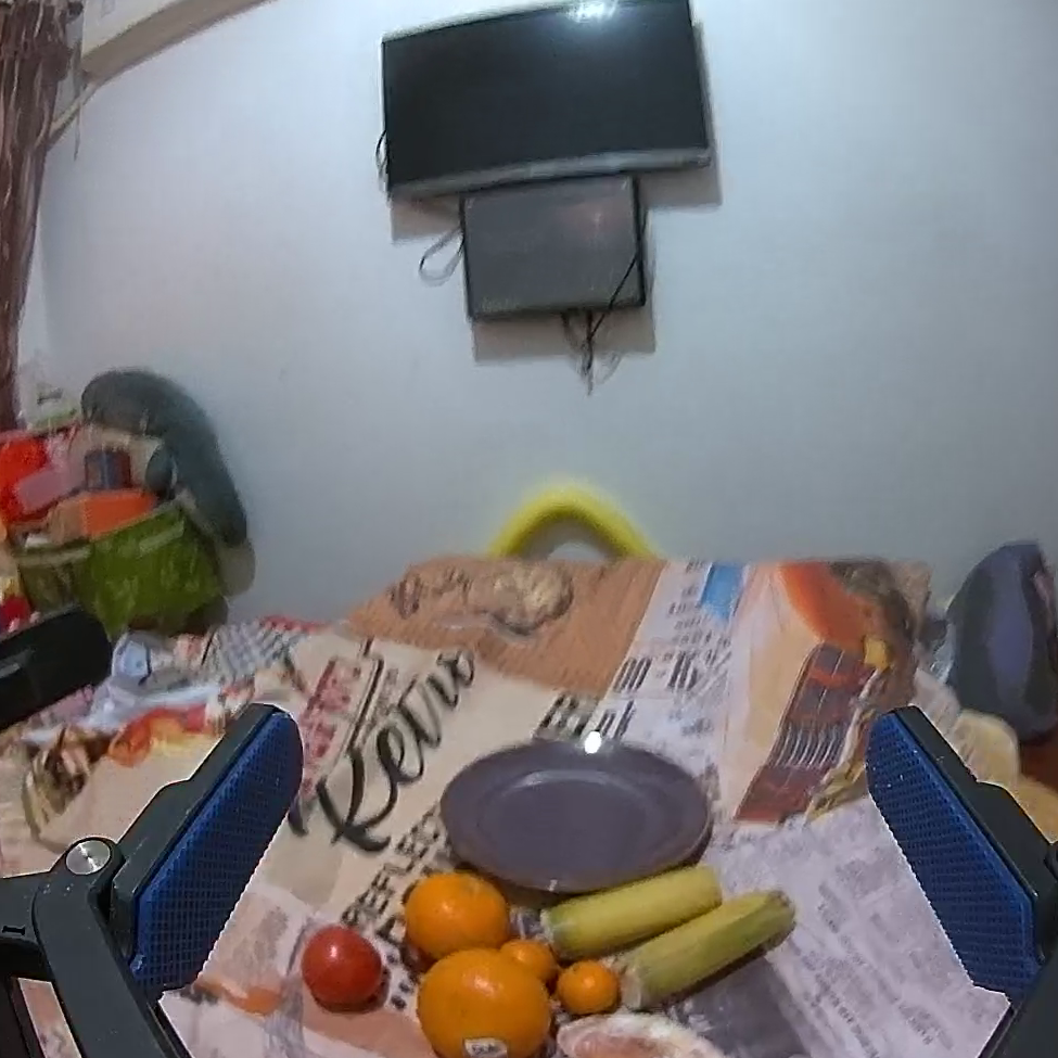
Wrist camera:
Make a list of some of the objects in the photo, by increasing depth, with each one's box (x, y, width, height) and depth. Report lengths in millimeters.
1. red tomato: [301, 926, 84, 83]; 292 mm
2. orange fruit: [557, 961, 63, 55]; 297 mm
3. corn cob: [621, 890, 174, 120]; 306 mm
4. orange fruit: [499, 939, 60, 48]; 316 mm
5. orange fruit: [404, 872, 106, 88]; 331 mm
6. corn cob: [541, 866, 181, 93]; 342 mm
7. gray plate: [441, 737, 269, 156]; 474 mm
8. green bag: [17, 502, 205, 133]; 1455 mm

